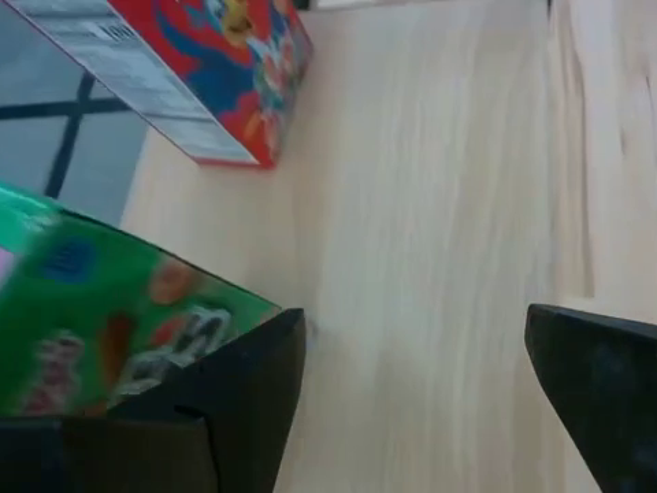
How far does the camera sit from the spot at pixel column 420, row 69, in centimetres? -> 20.6
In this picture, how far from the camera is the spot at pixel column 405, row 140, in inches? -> 7.7
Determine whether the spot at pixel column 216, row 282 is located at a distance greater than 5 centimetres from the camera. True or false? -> true
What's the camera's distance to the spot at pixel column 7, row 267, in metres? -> 0.072
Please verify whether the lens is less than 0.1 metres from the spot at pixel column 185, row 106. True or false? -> false
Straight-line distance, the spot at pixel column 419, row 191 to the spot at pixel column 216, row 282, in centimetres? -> 10.0
